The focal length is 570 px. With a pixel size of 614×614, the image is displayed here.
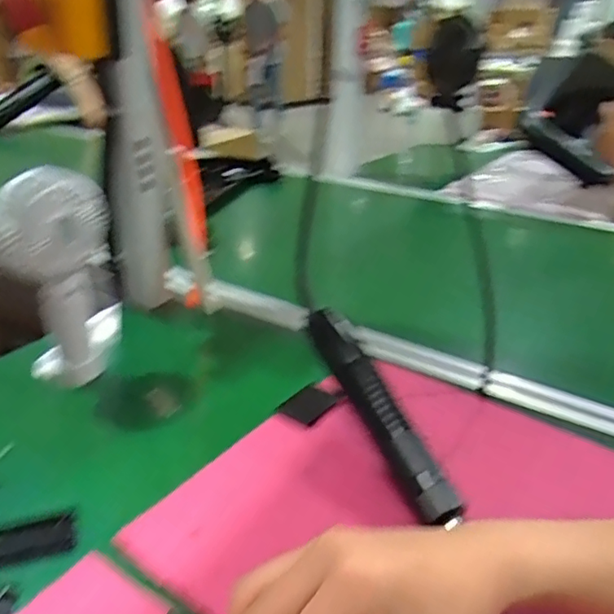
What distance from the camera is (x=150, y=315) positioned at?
0.69 metres

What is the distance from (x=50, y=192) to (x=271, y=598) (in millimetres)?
366

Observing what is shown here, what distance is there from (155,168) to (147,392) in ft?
0.84

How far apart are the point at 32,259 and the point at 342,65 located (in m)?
1.05

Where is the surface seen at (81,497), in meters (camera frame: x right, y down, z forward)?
(-0.164, 0.138, 0.410)

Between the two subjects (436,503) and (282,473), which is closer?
(436,503)

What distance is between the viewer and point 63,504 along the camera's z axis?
0.40 meters

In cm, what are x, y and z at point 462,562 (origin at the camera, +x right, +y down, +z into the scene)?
(7.3, 12.1, 26.8)

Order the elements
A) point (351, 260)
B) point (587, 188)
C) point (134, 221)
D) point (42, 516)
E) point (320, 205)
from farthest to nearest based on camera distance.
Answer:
point (351, 260) → point (320, 205) → point (587, 188) → point (134, 221) → point (42, 516)

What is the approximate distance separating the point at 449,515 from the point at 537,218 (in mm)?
846

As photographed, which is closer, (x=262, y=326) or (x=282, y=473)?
(x=282, y=473)

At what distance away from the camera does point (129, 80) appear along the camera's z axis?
0.57 metres

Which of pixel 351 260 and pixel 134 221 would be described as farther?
pixel 351 260

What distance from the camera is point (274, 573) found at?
264 millimetres

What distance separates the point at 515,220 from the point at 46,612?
1020 millimetres

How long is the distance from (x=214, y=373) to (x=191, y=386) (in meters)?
0.07

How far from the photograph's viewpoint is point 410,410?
19.13 inches

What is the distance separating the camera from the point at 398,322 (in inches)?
66.16

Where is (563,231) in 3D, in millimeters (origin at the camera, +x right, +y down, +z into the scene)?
(478, -141, 1056)

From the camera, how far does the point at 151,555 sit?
1.168ft

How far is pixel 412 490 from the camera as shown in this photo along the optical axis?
0.39 m

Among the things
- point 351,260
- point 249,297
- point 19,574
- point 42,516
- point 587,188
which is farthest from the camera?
point 351,260

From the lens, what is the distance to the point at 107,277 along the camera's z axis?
2.188ft
